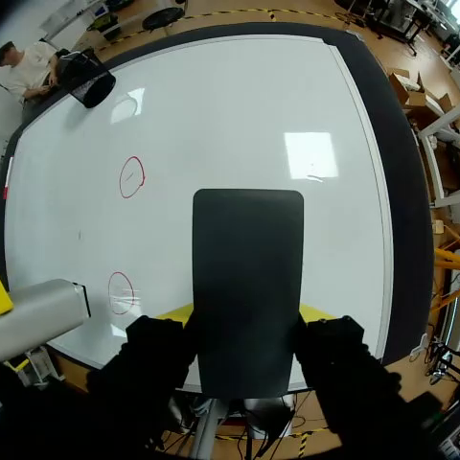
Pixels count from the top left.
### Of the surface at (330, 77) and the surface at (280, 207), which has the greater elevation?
surface at (280, 207)

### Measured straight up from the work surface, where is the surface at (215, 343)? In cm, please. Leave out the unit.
13.7

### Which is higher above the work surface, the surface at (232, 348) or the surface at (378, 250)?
surface at (232, 348)

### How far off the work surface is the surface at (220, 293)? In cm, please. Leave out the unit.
13.8

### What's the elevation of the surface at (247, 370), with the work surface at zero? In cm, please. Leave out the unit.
13.5

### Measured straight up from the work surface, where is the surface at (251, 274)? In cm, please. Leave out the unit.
13.8

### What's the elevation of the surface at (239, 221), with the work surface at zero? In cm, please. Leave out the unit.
13.9

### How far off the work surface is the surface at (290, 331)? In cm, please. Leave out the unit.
13.4

